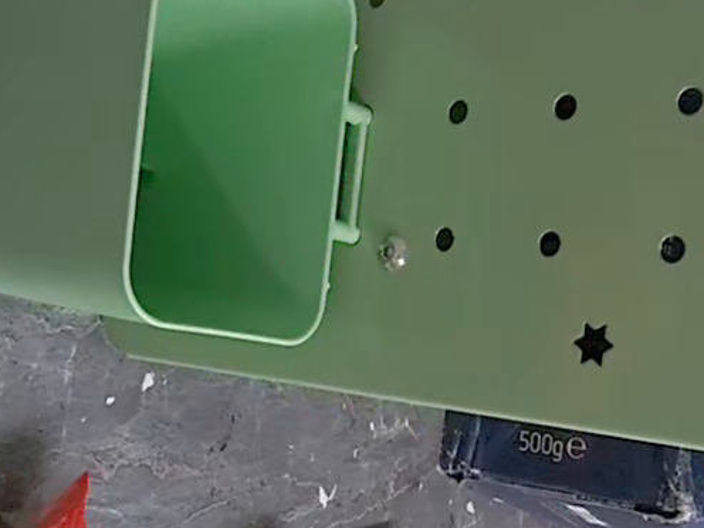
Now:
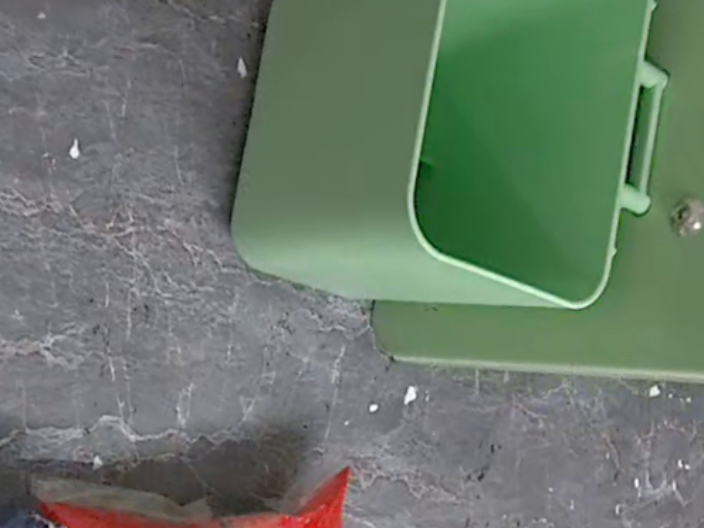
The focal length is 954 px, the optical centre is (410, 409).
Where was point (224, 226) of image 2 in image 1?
out of view
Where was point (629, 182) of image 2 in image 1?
[339, 216]
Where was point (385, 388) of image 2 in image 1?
[121, 379]
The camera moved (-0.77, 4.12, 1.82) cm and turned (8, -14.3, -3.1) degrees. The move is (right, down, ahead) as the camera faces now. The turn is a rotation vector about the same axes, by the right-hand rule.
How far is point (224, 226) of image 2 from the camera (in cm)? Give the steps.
Same point in image 1: out of view, so can't triangulate
Depth by eye ≈ 28.4 cm
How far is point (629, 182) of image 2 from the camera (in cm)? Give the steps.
Same point in image 1: (339, 216)
Lens distortion: small, but non-square pixels can throw off triangulation
Depth by eye ≈ 24.1 cm
